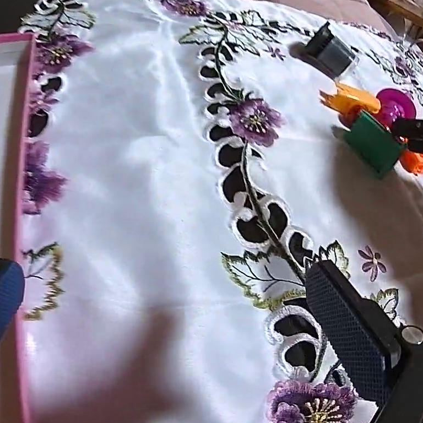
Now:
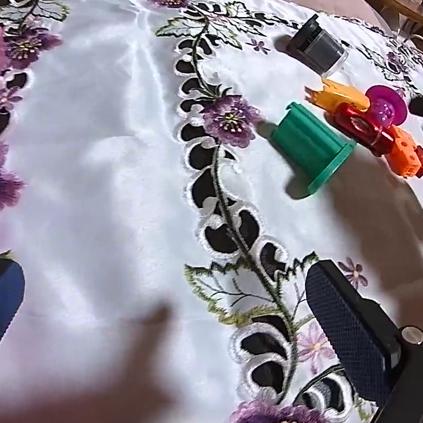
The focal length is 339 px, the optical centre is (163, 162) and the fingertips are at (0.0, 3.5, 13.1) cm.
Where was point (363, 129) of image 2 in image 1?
[375, 130]
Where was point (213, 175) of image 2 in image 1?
[243, 172]
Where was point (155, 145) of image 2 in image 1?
[187, 144]
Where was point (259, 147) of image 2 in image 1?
[283, 146]
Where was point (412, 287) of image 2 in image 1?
out of view
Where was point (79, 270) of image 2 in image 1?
[124, 260]
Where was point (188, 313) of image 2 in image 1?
[226, 298]
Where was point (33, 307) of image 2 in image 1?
[81, 294]
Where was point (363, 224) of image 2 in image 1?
[379, 217]
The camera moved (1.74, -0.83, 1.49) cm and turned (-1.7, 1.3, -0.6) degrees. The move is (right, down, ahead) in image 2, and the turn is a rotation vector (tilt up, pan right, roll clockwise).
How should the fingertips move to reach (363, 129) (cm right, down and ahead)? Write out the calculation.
Same point in image 1: (375, 130)
Lens distortion: too large to triangulate
Depth by eye ≈ 29.6 cm
Right of the camera ≈ 20.0 cm
Down from the camera ≈ -3.2 cm
From the fingertips = (right, down, depth) - fingertips = (20.0, -3.2, 29.6) - (0.0, 3.5, 13.1) = (20.0, -6.7, 16.5) cm
Between the fingers? no
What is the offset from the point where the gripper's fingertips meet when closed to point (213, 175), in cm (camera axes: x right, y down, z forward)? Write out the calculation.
Same point in image 1: (243, 172)
Lens distortion: small
With the camera's turn undone = (243, 172) rotated by (1.7, -1.3, 0.6) degrees = (235, 163)
Shift in x = 235 - 213 = 22 px
Pixels from centre = 235 - 163 = 72 px
Depth = (focal length * move right - pixels from centre * move ahead) / shift = (339 * 1.74 - 72 * 1.49) / 22 = (589.86 - 107.28) / 22 = 482.58 / 22 = 21.9 cm
Right of the camera = (x - centre x) * depth / focal length = (213 - 163) * 21.9 / 339 = 3.2 cm
Down from the camera = (y - centre y) * depth / focal length = (175 - 162) * 21.9 / 339 = 0.8 cm
From the fingertips = (right, down, depth) - fingertips = (3.2, 0.8, 21.9) - (0.0, 3.5, 13.1) = (3.2, -2.7, 8.8) cm
Between the fingers? no
